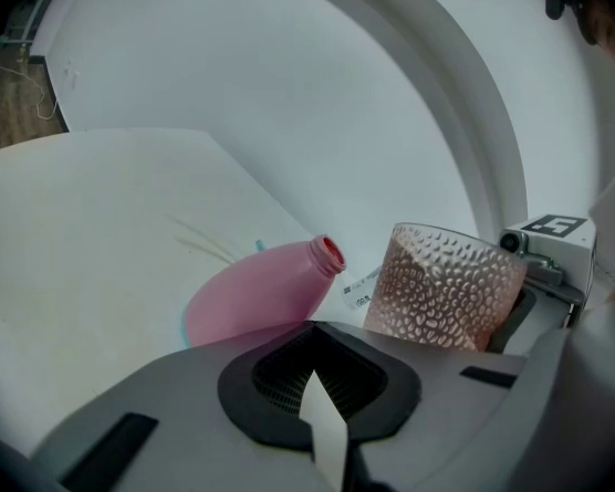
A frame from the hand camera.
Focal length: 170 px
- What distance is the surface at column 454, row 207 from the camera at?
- roughly 49.6 centimeters
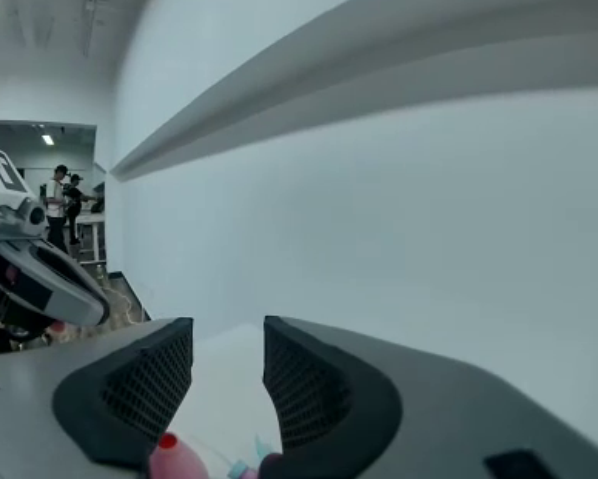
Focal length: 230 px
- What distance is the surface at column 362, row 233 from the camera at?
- roughly 52.1 centimeters
